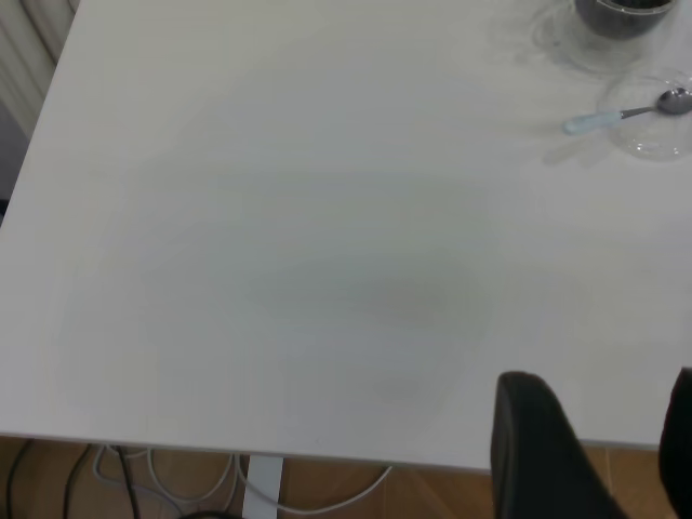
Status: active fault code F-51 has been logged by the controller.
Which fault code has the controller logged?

The controller has logged fault code F-51.

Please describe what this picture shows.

The picture shows a mostly empty white tabletop seen from above, with a few pieces of tableware at one corner, cables on the brown floor below, and dark gripper fingers at the edge.

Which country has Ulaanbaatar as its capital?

Mongolia

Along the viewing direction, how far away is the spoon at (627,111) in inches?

21.9 in.

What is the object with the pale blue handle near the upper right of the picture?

It is a spoon.

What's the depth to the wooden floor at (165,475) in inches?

50.8 in.

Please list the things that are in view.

White table, spoon, clear glass dish, dark bowl or cup, cables, brown floor, gripper fingers

